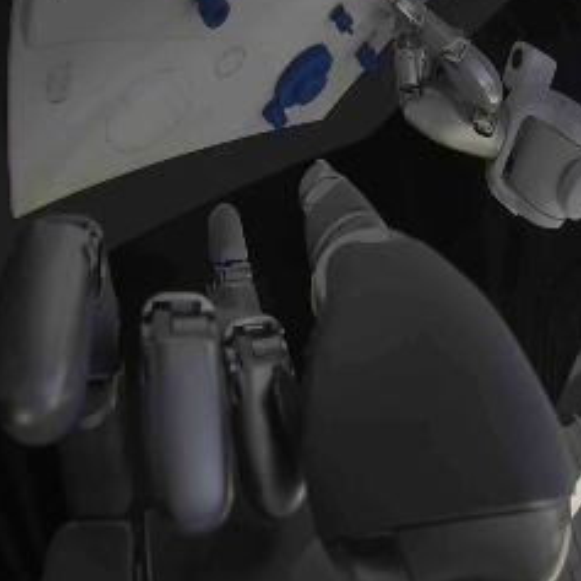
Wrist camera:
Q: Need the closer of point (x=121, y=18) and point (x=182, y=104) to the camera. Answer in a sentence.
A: Checking point (x=121, y=18) against point (x=182, y=104), the one with less depth is point (x=121, y=18).
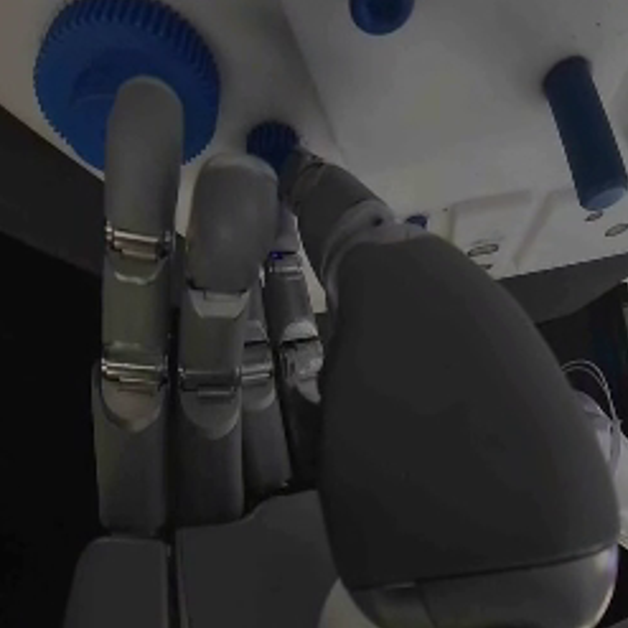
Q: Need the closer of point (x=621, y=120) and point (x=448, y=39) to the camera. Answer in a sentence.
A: Checking point (x=621, y=120) against point (x=448, y=39), the one with less depth is point (x=448, y=39).
